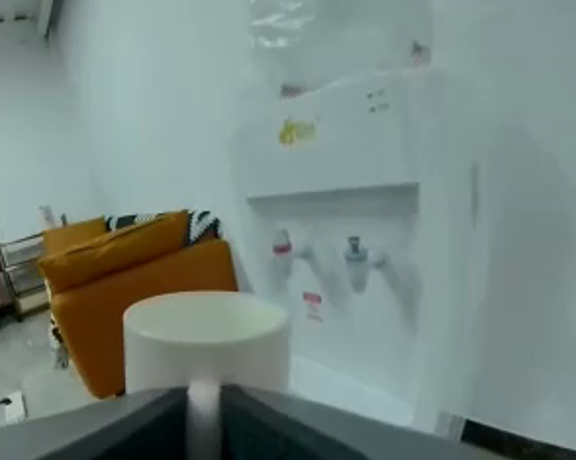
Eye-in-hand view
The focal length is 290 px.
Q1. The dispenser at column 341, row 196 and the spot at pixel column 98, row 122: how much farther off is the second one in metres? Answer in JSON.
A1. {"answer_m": 1.410}

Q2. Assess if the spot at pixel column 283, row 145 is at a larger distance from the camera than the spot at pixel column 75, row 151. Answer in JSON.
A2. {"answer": false}

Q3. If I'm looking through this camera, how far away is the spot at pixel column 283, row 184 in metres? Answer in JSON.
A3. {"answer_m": 0.375}

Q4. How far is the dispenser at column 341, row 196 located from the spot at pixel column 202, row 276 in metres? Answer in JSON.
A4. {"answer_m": 0.843}

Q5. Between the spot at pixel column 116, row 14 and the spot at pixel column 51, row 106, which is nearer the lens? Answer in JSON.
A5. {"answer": "spot at pixel column 116, row 14"}

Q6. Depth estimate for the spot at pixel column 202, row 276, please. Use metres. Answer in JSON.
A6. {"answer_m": 1.070}

